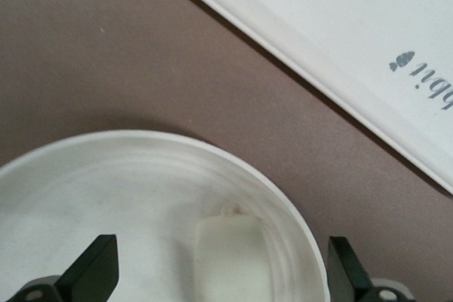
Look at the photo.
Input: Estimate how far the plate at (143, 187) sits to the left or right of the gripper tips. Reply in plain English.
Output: In the left-right direction, the plate at (143, 187) is displaced from the claw by 4.2 centimeters left.
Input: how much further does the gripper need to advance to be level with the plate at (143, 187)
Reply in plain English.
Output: Along the tool axis, the plate at (143, 187) sits beyond the tool tip by 2.2 centimeters.
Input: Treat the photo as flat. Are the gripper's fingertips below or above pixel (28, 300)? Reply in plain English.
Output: In the photo, the gripper's fingertips are above pixel (28, 300).
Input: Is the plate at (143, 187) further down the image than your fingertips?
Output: No.
